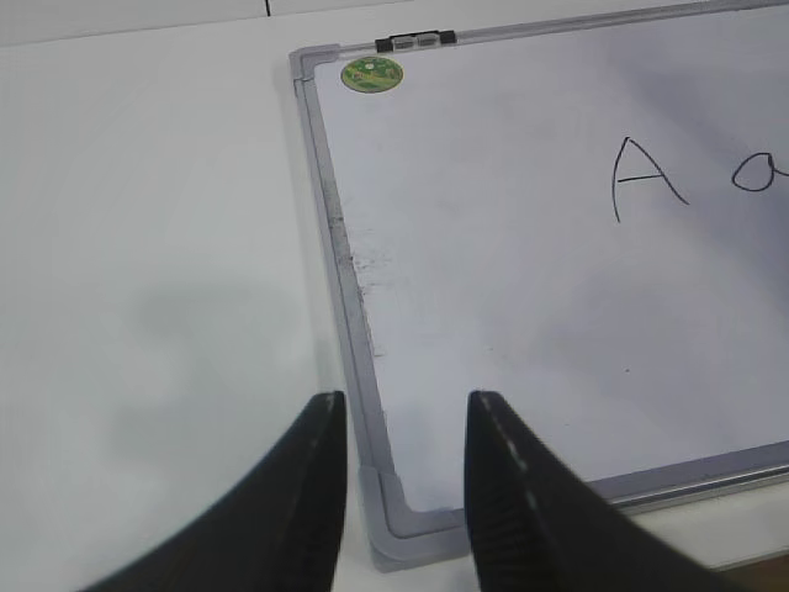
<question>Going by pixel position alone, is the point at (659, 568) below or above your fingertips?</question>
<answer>below</answer>
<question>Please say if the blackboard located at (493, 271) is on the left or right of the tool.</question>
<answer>right</answer>
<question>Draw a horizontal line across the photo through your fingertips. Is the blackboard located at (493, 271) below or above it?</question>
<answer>above</answer>
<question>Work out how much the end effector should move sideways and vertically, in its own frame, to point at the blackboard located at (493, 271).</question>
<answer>0.060 meters to the right, then 0.065 meters down</answer>
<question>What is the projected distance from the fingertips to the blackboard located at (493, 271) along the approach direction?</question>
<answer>0.264 meters</answer>
